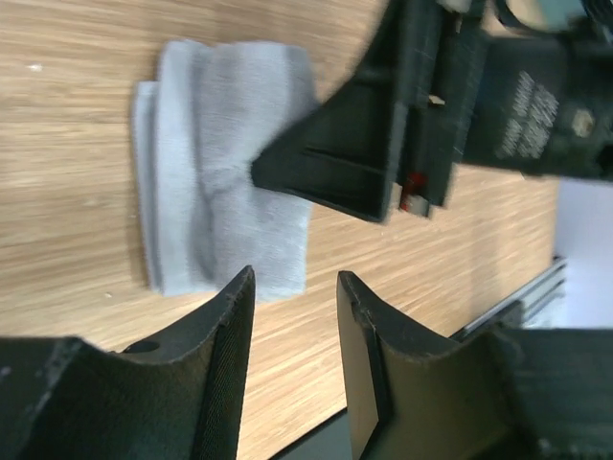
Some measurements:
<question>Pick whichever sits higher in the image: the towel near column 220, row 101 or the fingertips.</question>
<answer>the towel near column 220, row 101</answer>
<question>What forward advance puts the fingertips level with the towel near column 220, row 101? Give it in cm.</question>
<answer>8.9 cm</answer>
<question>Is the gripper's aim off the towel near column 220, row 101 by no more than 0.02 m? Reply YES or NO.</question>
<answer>NO</answer>
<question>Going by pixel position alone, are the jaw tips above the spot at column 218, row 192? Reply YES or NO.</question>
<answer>NO</answer>
